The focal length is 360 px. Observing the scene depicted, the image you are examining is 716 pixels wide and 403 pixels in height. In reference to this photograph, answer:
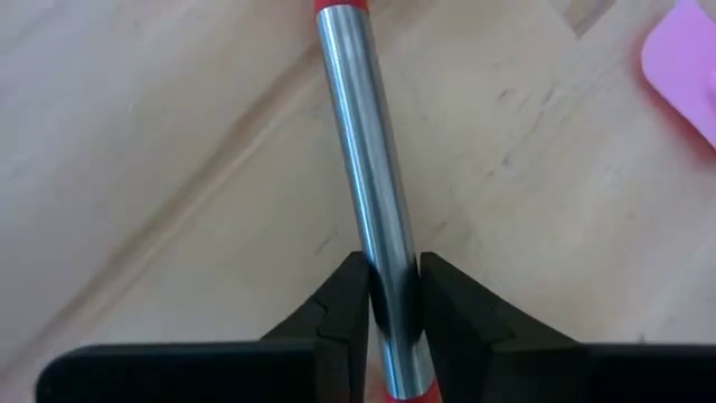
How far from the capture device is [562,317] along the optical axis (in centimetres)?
10.2

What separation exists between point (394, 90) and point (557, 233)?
60 mm

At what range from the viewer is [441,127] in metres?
0.091

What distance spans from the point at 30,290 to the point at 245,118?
0.214 ft

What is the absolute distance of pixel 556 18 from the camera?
0.095 meters

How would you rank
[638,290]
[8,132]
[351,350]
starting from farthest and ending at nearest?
[638,290], [8,132], [351,350]

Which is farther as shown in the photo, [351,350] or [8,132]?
[8,132]

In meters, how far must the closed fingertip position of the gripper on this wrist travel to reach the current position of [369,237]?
0.032

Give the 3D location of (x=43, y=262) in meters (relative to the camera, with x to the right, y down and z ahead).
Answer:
(-0.075, 0.014, 0.085)

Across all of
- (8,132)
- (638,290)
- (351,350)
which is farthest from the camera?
(638,290)

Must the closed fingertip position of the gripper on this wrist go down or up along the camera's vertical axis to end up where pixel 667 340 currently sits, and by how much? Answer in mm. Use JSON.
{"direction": "down", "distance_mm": 21}

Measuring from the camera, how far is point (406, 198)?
8.9 centimetres

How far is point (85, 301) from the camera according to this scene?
0.087 meters

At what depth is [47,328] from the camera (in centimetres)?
8.6

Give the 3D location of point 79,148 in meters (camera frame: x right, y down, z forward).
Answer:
(-0.066, -0.013, 0.084)

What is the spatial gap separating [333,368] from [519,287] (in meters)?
0.072

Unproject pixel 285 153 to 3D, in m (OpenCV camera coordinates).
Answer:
(-0.018, -0.012, 0.087)

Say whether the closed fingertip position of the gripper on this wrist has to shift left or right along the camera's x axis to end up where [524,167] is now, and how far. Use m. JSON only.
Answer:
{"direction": "right", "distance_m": 0.034}

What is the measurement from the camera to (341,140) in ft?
0.262

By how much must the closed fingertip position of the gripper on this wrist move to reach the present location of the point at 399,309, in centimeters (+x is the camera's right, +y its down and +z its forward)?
(-0.1, 0.5, -2.6)

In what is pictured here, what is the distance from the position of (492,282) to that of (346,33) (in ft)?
0.240

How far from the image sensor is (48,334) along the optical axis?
8.6 centimetres

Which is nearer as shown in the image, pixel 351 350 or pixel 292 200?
pixel 351 350

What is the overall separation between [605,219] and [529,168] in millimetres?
28

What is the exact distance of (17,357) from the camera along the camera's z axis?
86 millimetres

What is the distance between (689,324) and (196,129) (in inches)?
5.88

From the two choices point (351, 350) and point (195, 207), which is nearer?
point (351, 350)
